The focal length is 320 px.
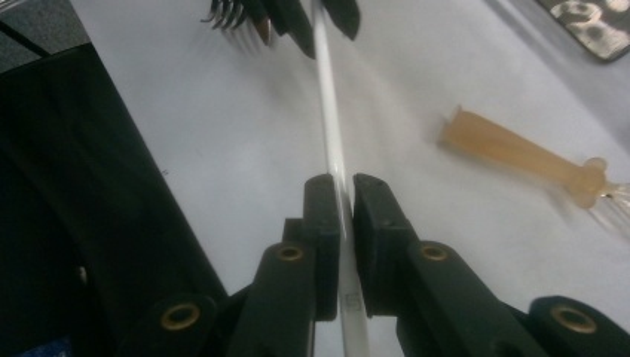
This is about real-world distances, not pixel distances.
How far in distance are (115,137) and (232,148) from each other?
0.428ft

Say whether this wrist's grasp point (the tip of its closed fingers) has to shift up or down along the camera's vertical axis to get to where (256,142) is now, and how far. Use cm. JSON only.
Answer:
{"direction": "up", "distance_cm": 2.7}

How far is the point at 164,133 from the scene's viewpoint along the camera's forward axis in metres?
0.18

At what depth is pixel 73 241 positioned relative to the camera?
20.5cm

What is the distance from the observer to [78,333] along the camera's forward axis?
18.5 centimetres

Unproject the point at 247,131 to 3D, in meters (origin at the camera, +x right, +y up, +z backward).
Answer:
(-0.037, 0.026, -0.177)

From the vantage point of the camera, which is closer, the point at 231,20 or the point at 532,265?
the point at 532,265

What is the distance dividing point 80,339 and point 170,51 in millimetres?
175

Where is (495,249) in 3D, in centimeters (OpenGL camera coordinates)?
(9.1, -3.5, -16.1)

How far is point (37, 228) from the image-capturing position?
200 mm

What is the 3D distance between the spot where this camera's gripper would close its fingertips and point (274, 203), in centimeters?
6.2

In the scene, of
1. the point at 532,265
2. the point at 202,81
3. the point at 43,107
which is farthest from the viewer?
the point at 43,107

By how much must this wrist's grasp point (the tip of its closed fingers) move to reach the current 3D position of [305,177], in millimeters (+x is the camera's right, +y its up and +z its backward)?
(-14, 7, -58)

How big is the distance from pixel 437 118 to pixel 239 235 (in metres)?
0.12

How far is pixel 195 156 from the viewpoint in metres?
0.17

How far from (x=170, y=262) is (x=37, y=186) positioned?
0.341ft

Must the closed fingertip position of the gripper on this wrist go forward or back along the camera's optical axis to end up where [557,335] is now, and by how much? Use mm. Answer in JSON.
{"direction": "back", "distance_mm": 64}

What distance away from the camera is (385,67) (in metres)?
0.19

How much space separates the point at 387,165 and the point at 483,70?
0.279ft

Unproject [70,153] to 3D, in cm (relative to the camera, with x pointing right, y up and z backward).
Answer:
(-17.9, 1.8, -23.5)

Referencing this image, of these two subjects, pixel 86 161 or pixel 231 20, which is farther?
pixel 86 161

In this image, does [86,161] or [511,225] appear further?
[86,161]

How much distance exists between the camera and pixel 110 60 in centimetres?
18.9

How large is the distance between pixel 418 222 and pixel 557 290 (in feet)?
0.24

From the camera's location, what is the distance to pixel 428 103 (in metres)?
0.18

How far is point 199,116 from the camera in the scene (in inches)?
7.05

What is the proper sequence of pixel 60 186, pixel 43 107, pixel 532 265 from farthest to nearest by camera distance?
pixel 43 107 → pixel 60 186 → pixel 532 265
